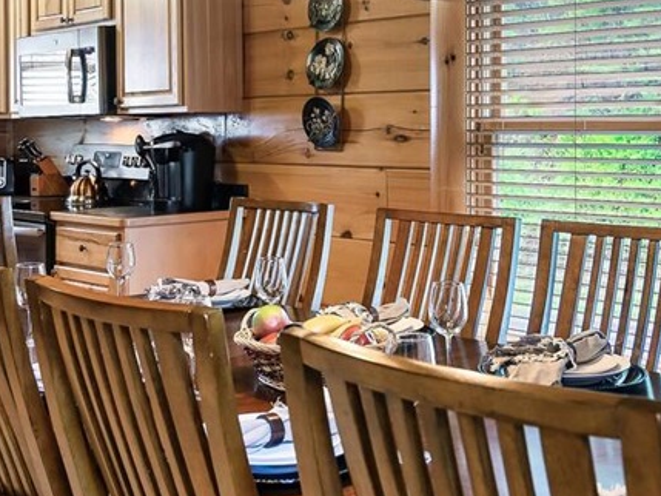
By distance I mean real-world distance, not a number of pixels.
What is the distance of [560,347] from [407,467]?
110 centimetres

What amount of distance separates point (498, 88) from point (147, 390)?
2384 mm

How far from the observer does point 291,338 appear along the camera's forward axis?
45.0 inches

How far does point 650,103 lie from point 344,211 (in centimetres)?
128

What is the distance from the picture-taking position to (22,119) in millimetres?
5563

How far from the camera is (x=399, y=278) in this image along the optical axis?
287 cm

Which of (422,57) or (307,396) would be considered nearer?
(307,396)

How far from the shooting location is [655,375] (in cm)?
219

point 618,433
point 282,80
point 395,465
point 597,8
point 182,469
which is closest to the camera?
point 618,433

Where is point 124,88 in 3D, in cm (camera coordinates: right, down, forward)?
(-91, -70, 454)

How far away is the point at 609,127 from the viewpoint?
3.26 meters

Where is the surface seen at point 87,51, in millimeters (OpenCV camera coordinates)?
(-1095, -886, 4642)

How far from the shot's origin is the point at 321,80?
3979mm

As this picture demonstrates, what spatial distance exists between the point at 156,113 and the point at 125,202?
0.58 meters

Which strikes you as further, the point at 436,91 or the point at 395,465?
the point at 436,91

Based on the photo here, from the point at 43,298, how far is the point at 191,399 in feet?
1.05

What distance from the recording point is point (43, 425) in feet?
5.46

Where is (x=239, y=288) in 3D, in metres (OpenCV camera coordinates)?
(-0.24, 0.10, 2.83)

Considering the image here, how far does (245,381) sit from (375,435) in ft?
3.59

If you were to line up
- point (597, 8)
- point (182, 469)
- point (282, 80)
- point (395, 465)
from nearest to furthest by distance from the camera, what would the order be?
point (395, 465) < point (182, 469) < point (597, 8) < point (282, 80)

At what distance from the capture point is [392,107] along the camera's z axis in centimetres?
381

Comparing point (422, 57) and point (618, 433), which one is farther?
point (422, 57)

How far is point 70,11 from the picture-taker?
4.80 metres
